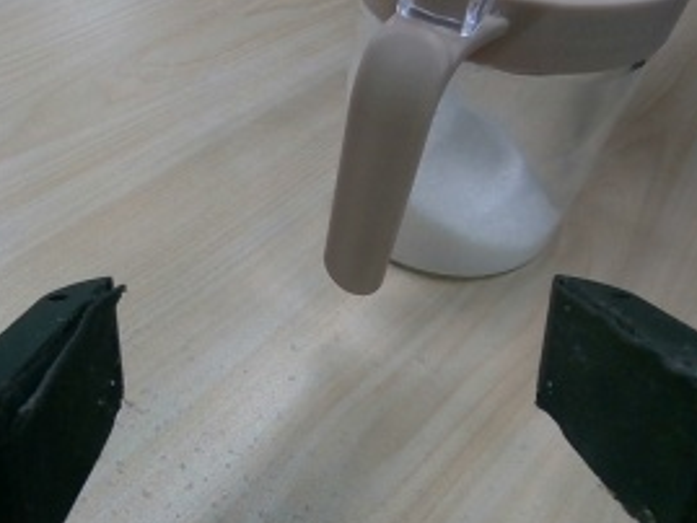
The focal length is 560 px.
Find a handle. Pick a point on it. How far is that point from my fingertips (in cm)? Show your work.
Where the fingertips would meet: pixel (335, 304), depth ≈ 11.4 cm
Handle: pixel (415, 53), depth ≈ 10.8 cm
Forward = object depth - fingertip depth = 10.8 - 11.4 = -0.6 cm
Right of the fingertips ≈ 1.5 cm
Down from the fingertips ≈ -4.9 cm
Straight-line distance = sqrt(forward^2 + right^2 + down^2) = sqrt((-0.6)^2 + 1.5^2 + (-4.9)^2) = 5.2 cm
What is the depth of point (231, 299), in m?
0.177
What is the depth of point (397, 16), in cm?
11.3
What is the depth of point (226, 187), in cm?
20.9
